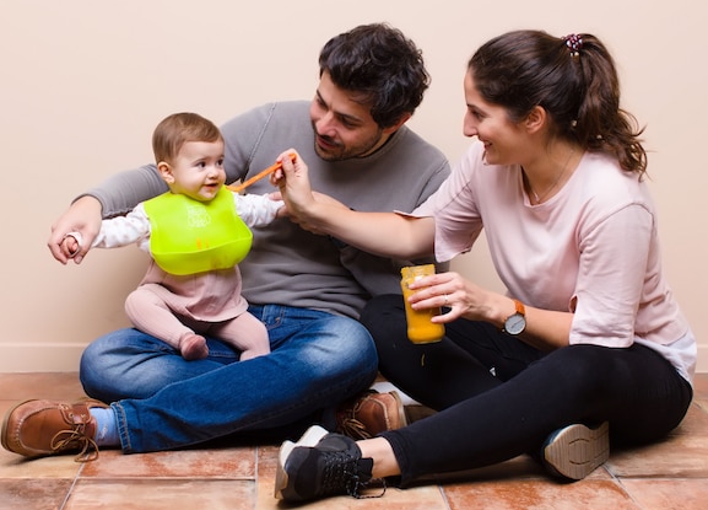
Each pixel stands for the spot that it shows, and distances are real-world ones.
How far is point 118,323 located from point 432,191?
3.36 feet

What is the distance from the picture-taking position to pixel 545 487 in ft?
6.52

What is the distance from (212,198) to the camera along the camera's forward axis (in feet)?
7.45

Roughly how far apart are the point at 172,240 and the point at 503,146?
0.77 meters

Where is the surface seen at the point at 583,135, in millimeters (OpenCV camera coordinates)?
(479, -248, 2030)

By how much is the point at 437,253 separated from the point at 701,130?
1033 mm

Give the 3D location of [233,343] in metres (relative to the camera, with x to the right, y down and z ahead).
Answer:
(-0.29, 0.21, 2.32)

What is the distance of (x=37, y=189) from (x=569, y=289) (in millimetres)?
1503

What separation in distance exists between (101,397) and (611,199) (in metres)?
1.21

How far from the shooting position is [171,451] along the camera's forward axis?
2.15m

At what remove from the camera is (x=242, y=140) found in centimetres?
244

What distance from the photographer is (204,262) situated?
7.37 feet

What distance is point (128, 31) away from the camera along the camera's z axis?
8.61 ft

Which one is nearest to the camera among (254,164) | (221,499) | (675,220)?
(221,499)

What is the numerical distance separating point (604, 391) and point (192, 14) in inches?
58.4

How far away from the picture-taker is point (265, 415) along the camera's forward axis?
2135 mm

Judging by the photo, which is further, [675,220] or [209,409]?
[675,220]

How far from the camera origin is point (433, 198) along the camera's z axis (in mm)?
2361

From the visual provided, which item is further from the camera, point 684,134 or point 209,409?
point 684,134

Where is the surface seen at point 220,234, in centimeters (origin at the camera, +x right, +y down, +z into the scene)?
(-31, -5, 225)

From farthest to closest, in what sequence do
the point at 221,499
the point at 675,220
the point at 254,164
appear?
the point at 675,220 → the point at 254,164 → the point at 221,499

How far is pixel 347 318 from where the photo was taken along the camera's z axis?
231 cm

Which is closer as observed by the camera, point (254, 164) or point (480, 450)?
point (480, 450)
